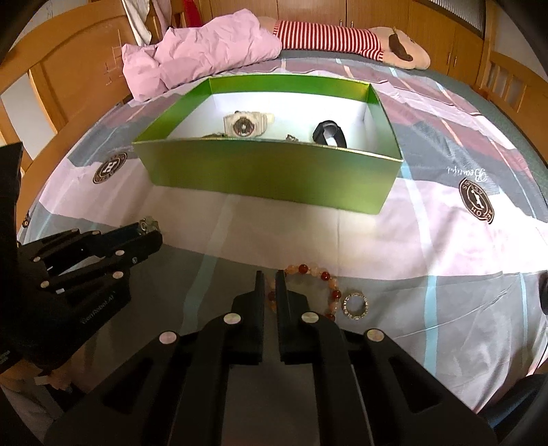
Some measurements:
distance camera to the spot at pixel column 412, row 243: 177 mm
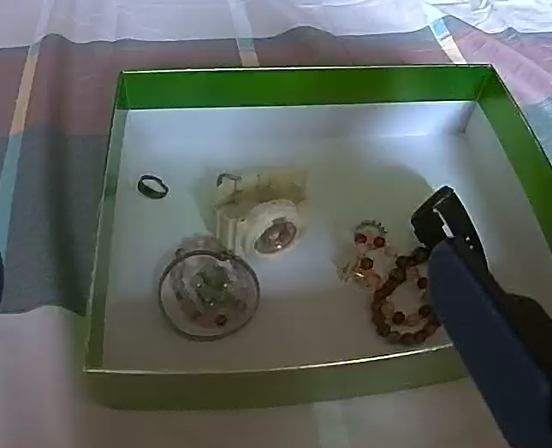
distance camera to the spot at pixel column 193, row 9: 500 mm
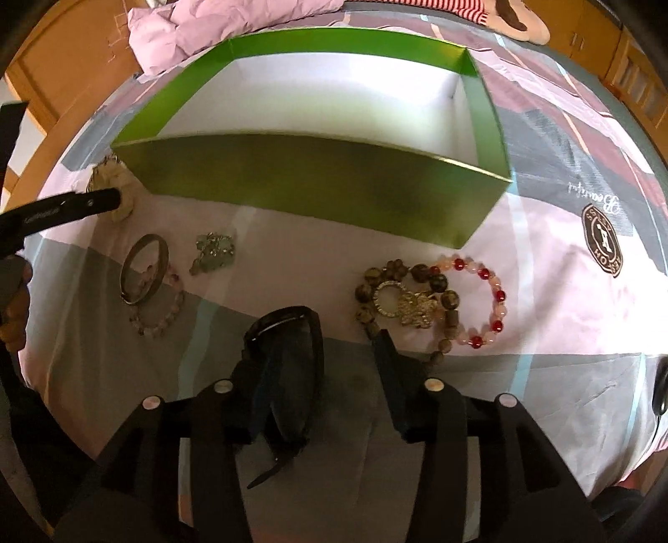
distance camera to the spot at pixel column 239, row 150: 124 mm
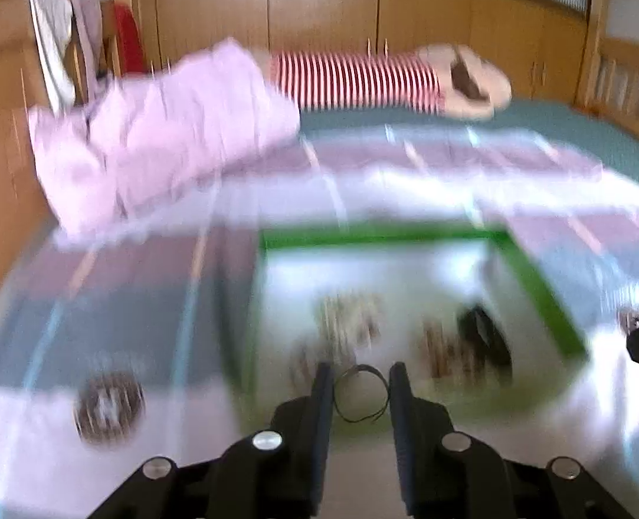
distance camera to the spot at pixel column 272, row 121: 709 mm
